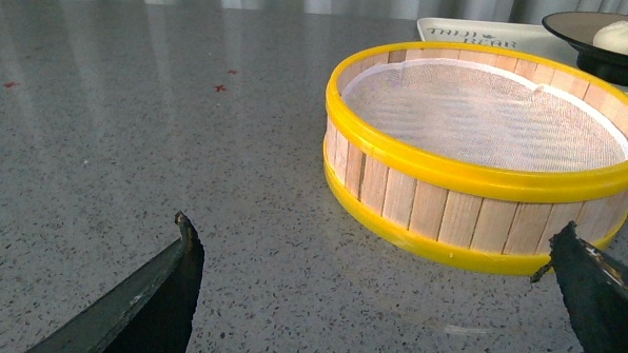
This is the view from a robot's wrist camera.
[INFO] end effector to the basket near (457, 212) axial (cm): 10.1
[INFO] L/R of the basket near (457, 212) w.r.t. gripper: right
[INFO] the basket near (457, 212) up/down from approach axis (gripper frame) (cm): down: 6.6
